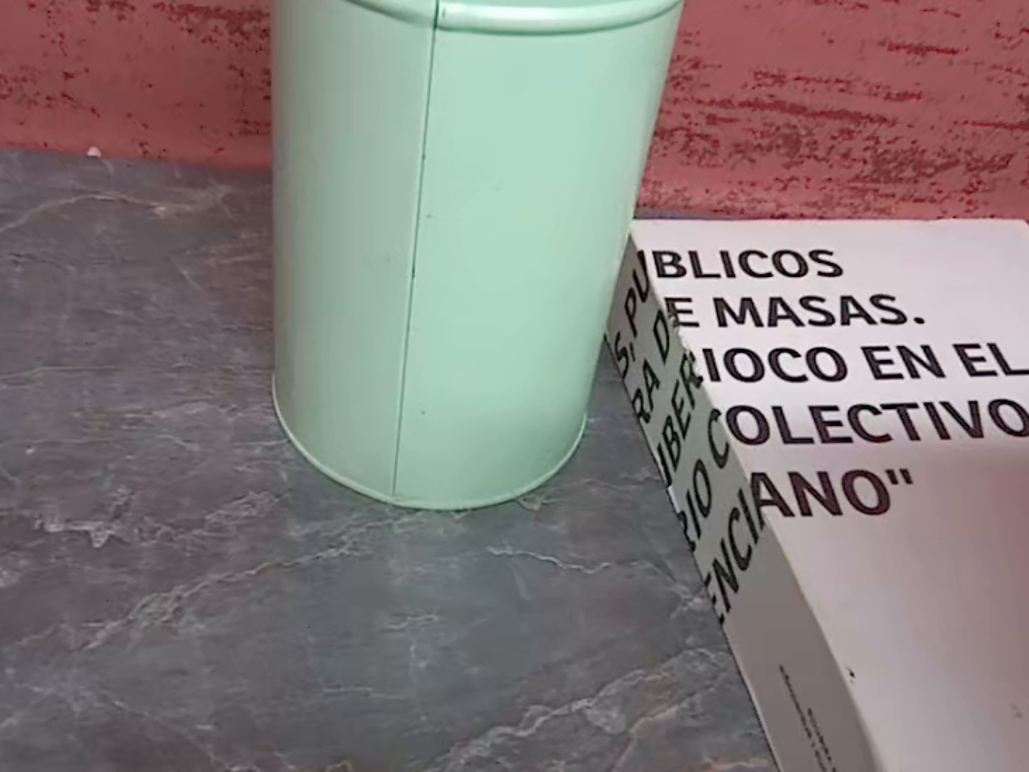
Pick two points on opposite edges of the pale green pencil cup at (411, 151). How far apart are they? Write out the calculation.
Actual size ≈ 9.2 cm
Edges: (273, 118), (632, 206)
Size in the image = √((632 − 273)² + (206 − 118)²) = 370 px
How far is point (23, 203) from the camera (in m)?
0.378
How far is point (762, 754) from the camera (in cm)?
23.5
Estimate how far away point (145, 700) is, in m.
0.230
